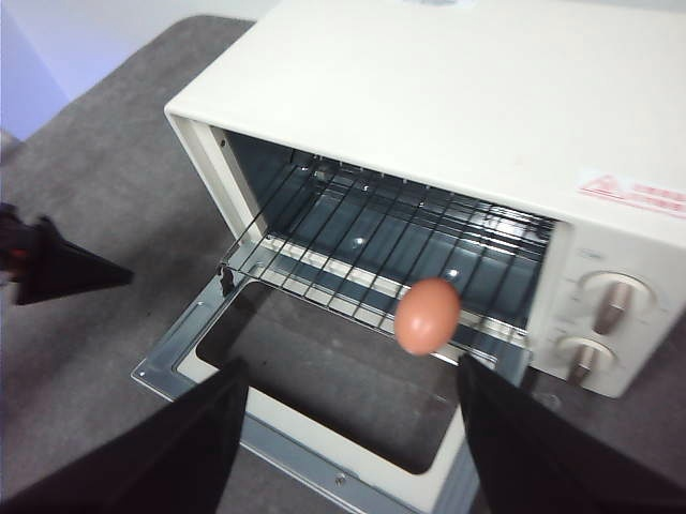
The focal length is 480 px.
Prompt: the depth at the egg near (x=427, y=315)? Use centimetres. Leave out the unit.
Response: 34.7

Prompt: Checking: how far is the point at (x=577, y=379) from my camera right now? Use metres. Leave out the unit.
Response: 0.322

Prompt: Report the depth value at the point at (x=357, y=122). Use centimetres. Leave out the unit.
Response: 31.3

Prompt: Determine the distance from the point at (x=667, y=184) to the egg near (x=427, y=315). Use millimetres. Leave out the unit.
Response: 166

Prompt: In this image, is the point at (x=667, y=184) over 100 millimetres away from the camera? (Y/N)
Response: Y

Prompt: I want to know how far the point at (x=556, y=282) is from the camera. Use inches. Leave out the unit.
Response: 11.4

